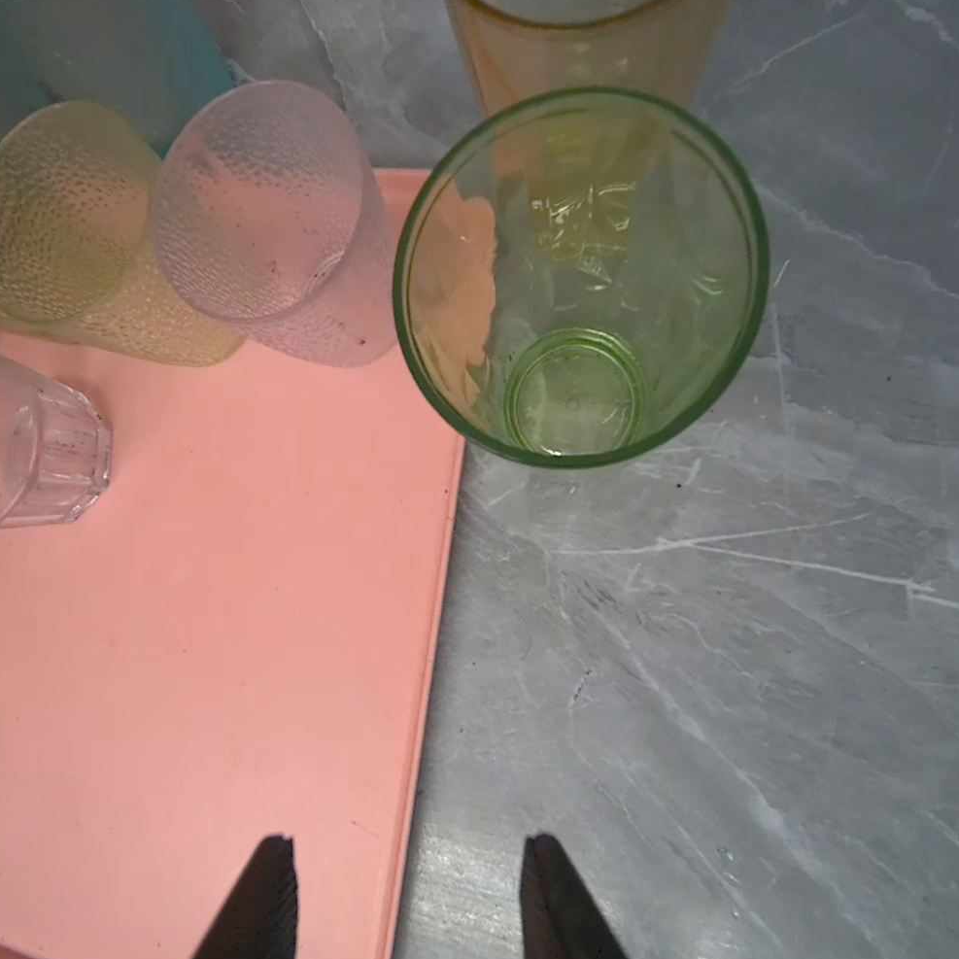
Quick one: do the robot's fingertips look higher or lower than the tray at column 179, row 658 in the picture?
Lower.

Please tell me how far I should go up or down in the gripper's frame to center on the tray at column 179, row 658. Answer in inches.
Down 4.6 inches.

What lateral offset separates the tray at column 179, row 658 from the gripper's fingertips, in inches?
Left 4.7 inches.

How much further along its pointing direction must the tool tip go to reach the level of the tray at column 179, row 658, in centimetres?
18.8 centimetres.

